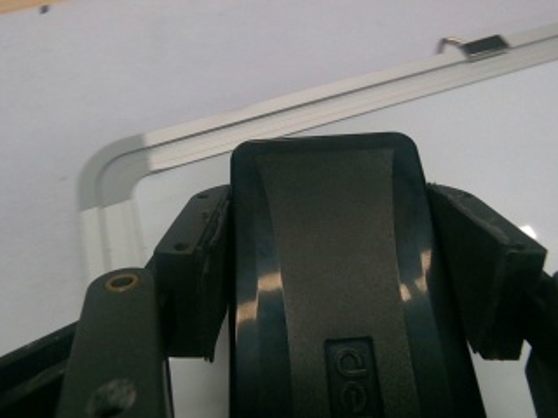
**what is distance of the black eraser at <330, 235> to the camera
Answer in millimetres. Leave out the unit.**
86

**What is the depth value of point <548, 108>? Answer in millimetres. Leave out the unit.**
144

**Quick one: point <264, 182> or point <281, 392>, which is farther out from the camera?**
point <264, 182>

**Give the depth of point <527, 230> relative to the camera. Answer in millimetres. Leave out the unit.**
122

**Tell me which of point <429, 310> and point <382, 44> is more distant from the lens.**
point <382, 44>

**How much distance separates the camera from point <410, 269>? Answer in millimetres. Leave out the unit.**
82

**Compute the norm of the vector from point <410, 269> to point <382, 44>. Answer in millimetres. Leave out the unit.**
128

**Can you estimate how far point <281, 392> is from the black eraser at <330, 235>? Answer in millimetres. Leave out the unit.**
34

